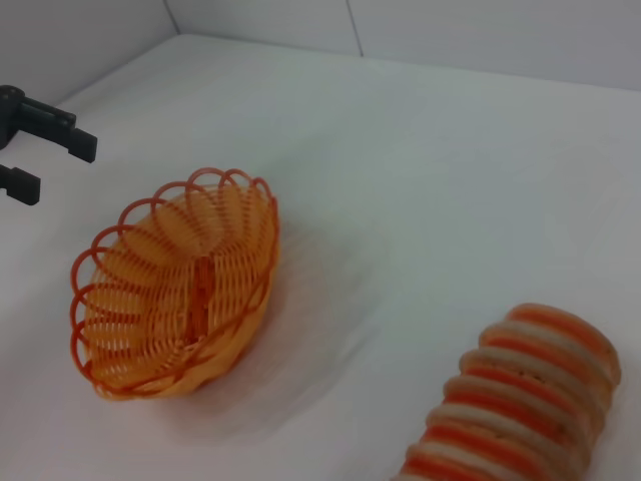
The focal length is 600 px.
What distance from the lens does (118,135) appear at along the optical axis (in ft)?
2.241

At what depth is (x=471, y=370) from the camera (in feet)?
0.869

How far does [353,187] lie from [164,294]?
0.514ft

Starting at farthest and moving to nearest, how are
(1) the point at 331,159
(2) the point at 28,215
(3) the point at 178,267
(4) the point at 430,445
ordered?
(2) the point at 28,215 > (1) the point at 331,159 > (3) the point at 178,267 > (4) the point at 430,445

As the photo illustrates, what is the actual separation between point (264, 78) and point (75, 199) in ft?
0.783

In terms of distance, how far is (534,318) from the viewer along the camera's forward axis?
0.272 meters

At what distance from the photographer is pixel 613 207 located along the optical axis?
0.355 m

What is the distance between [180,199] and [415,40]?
275mm

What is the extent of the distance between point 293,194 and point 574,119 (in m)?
0.211

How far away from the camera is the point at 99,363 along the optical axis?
0.346 meters

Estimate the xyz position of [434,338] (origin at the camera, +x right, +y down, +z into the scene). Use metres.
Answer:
(0.057, 0.051, 0.322)

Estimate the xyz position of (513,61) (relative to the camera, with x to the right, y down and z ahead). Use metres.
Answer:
(0.151, -0.146, 0.495)

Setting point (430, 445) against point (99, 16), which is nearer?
point (430, 445)

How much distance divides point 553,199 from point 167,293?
0.832ft

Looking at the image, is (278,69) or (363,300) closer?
(363,300)

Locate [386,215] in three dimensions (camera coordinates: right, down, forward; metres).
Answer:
(0.041, -0.018, 0.416)

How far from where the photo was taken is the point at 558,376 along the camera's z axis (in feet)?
0.800

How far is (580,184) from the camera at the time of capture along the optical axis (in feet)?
1.240

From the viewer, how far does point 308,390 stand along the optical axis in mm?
322

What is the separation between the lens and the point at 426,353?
1.039 ft

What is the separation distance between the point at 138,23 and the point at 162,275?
1.947 feet

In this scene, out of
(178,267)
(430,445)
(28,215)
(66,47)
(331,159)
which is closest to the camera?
(430,445)

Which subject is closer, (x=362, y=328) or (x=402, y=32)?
(x=362, y=328)
